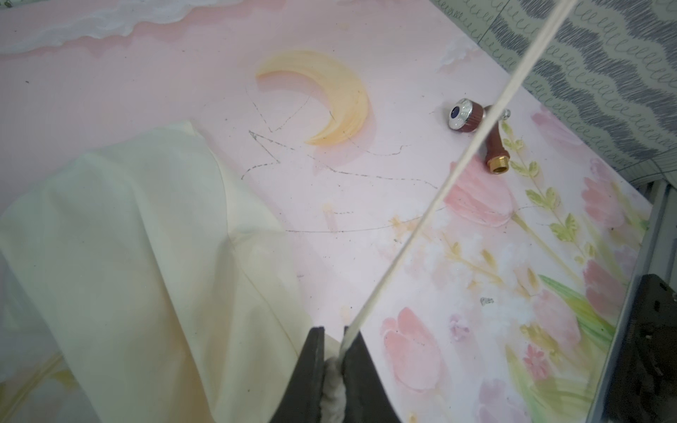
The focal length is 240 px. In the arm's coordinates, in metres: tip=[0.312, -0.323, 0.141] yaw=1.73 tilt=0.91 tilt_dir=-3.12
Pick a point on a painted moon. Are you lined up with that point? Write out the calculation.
Painted moon: at (342, 85)
Where the gripper would land if lowered vertically: (309, 330)
Error right in the picture ≈ 0.035 m
Error up in the picture ≈ 0.286 m
Picture right, in the arm's axes = (cos(yaw), sin(yaw)) = (cos(1.73), sin(1.73)) = (-0.159, 0.987)
Picture up, in the arm's axes = (-sin(yaw), cos(yaw)) = (-0.987, -0.159)
Move = error right * picture right + error up * picture up = 0.035 * (-0.159, 0.987) + 0.286 * (-0.987, -0.159) = (-0.288, -0.011) m
New position = tip + move = (0.312, -0.323) + (-0.288, -0.011) = (0.024, -0.334) m
Distance to move = sqrt((-0.288)^2 + (-0.011)^2) = 0.288 m
Lined up (within 0.02 m)? 0.288 >= 0.02, so no
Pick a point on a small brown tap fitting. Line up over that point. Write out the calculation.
Small brown tap fitting: at (466, 115)
Where the gripper would land if lowered vertically: (309, 330)
Error right in the picture ≈ 0.198 m
Error up in the picture ≈ 0.240 m
Picture right, in the arm's axes = (cos(yaw), sin(yaw)) = (cos(1.73), sin(1.73)) = (-0.159, 0.987)
Picture up, in the arm's axes = (-sin(yaw), cos(yaw)) = (-0.987, -0.159)
Move = error right * picture right + error up * picture up = 0.198 * (-0.159, 0.987) + 0.240 * (-0.987, -0.159) = (-0.268, 0.157) m
New position = tip + move = (0.312, -0.323) + (-0.268, 0.157) = (0.044, -0.166) m
Distance to move = sqrt((-0.268)^2 + 0.157^2) = 0.311 m
Lined up before moving (within 0.02 m)? 0.311 >= 0.02, so no
